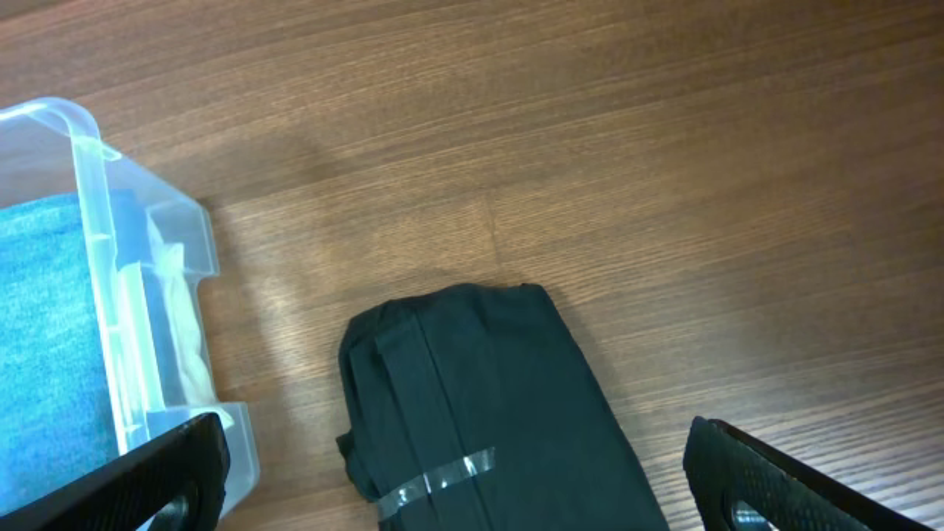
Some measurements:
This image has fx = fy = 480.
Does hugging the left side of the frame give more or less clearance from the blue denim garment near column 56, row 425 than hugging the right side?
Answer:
less
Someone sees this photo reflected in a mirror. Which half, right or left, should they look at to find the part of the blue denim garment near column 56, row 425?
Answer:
right
